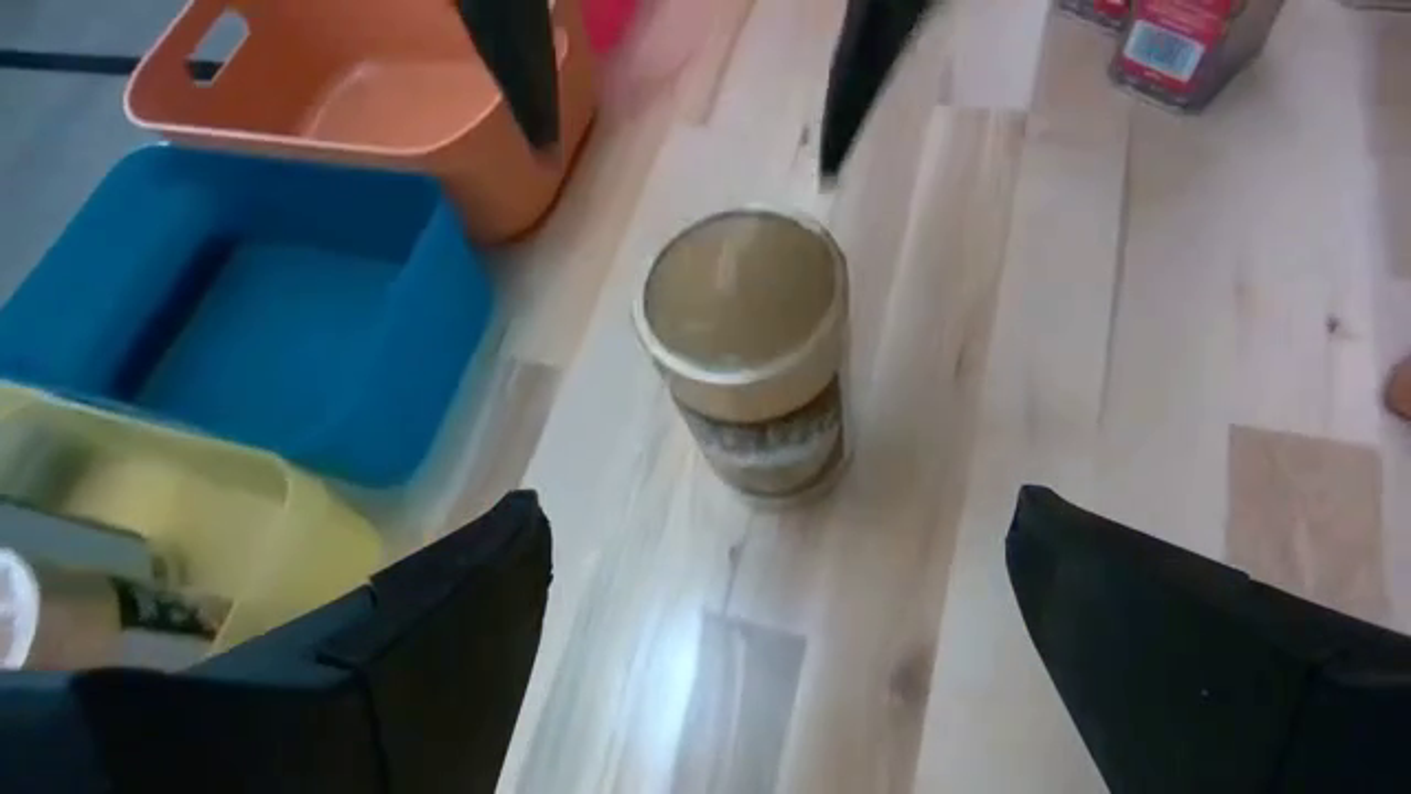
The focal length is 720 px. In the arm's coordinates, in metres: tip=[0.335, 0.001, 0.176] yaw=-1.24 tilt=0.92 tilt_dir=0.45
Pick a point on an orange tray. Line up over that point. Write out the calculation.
Orange tray: pixel (362, 100)
Spot straight below the gripper: (814, 707)
Error right in the picture ≈ -0.243 m
Error up in the picture ≈ 0.336 m
Picture right, in the arm's axes = (cos(yaw), sin(yaw)) = (cos(-1.24), sin(-1.24)) = (0.325, -0.946)
Picture up, in the arm's axes = (-sin(yaw), cos(yaw)) = (0.946, 0.325)
Move = error right · picture right + error up · picture up = -0.243 · (0.325, -0.946) + 0.336 · (0.946, 0.325) = (0.239, 0.339) m
Goal = tip + move = (0.335, 0.001) + (0.239, 0.339) = (0.574, 0.340) m
Distance to move = √(0.239² + 0.339²) = 0.415 m
Lined up to begin with (within 0.02 m)? 0.415 ≥ 0.02, so no
